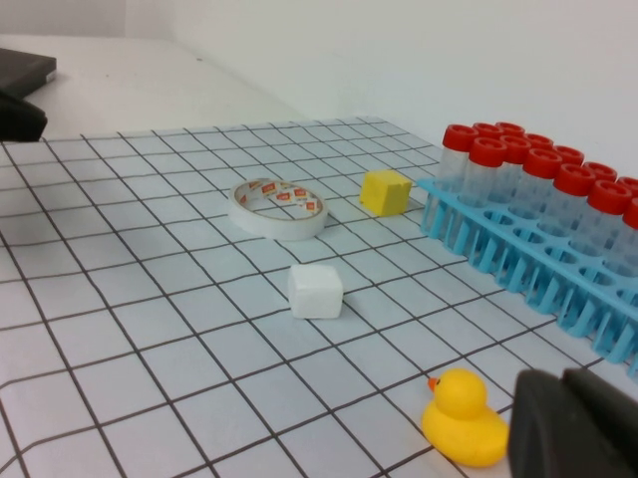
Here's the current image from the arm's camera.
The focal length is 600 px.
What's the front-to-back distance from the point at (274, 361) to the point at (555, 286), relative to the camera?
7.7 centimetres
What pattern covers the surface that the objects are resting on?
It has a grid of dark lines on a white background, like square tiles.
farther from camera: the duck located at (464, 417) or the point at (96, 267)?
the point at (96, 267)
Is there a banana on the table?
No, there is no banana in view.
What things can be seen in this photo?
There is a yellow toy duck, a white cube, a yellow cube, a round white object like a roll of tape, a blue rack of clear tubes with red caps, and some dark objects at the edges.
